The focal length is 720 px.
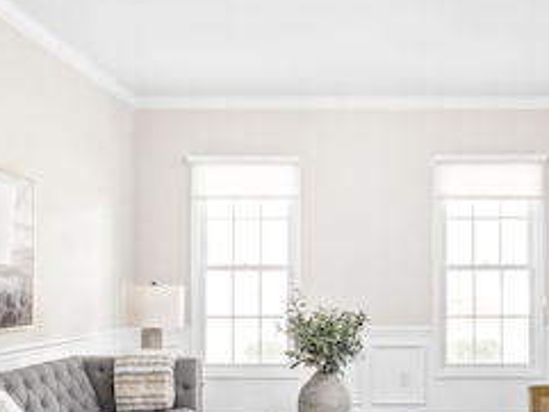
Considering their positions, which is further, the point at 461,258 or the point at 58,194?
the point at 461,258

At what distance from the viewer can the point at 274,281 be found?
618 cm

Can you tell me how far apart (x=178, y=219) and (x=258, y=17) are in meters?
2.38

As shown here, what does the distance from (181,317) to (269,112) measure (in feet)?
6.72

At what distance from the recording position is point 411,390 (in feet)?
19.4

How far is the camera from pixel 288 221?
6.23 m

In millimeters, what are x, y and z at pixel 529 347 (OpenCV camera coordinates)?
(2189, 1209, 5876)

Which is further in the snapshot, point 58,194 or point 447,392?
point 447,392

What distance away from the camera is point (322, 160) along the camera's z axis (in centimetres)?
620

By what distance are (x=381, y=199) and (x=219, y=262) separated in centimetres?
150

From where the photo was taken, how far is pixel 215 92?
618cm

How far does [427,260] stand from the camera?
6019 mm

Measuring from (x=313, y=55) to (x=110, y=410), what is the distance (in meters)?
2.71

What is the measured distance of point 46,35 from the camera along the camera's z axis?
4.88 m

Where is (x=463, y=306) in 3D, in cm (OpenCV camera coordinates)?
(163, 87, 600)

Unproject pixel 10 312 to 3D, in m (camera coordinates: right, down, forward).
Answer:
(-1.48, 0.63, 4.23)

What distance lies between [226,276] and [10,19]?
2.67 metres

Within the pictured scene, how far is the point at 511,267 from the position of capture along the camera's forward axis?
5993 mm

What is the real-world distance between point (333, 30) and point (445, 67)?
1.07 m

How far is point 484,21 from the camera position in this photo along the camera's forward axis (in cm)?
434

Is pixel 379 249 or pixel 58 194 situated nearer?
pixel 58 194
